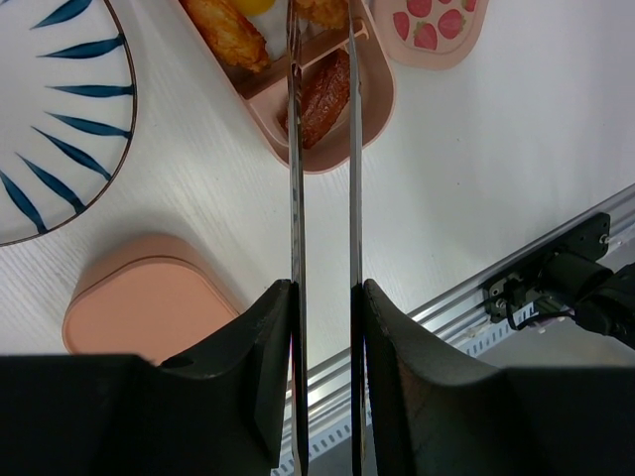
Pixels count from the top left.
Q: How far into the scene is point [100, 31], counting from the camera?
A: About 8.8 inches.
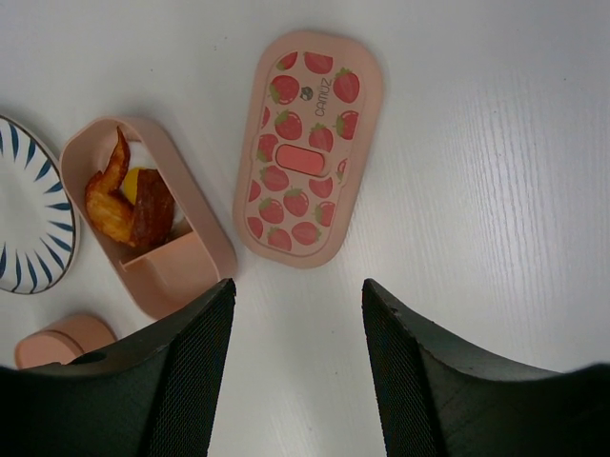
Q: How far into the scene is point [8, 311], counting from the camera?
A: About 18.5 inches.
